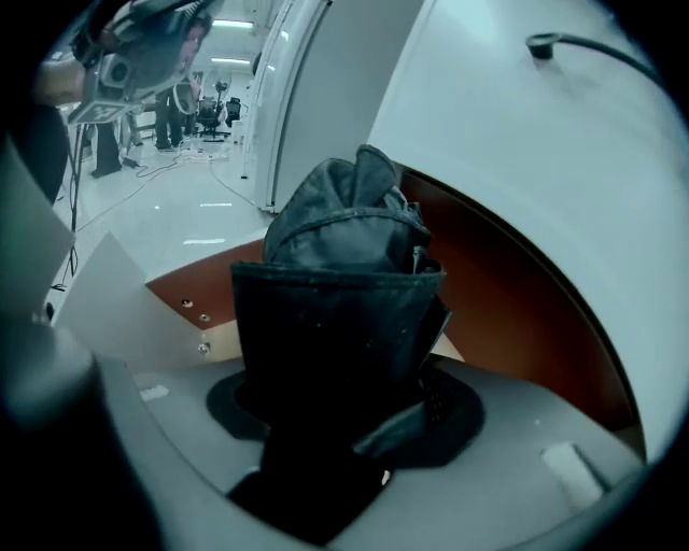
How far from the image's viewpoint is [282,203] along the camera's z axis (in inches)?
18.47

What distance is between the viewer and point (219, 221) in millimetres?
465

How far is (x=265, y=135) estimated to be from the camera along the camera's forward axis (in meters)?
0.311

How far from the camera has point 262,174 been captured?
0.376 m

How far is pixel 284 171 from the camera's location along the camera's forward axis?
0.406 meters

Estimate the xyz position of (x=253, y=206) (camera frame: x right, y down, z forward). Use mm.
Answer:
(-352, -249, 552)

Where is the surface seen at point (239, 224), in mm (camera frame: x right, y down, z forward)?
(-346, -153, 467)

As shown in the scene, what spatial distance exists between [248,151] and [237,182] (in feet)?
0.584

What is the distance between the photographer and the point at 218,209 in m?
0.511

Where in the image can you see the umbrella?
(345, 259)

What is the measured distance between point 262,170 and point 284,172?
65 mm

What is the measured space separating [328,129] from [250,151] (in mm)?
573

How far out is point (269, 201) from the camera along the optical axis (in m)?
0.444

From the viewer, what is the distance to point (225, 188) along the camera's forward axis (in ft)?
2.069
